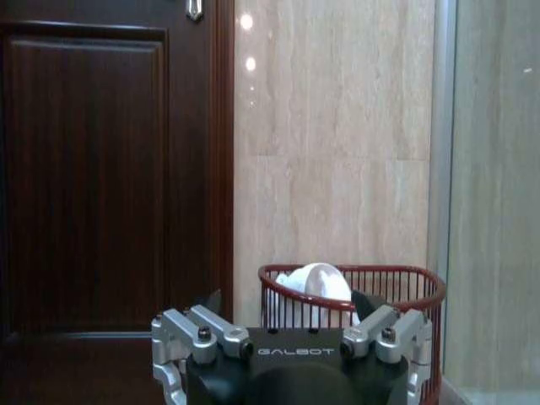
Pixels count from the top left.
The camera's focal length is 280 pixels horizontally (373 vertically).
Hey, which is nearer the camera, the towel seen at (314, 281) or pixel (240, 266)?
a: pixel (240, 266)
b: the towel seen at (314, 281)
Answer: b: the towel seen at (314, 281)
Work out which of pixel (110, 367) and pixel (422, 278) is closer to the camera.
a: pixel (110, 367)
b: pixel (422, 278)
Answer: b: pixel (422, 278)
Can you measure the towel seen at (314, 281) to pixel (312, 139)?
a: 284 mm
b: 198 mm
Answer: a: 284 mm
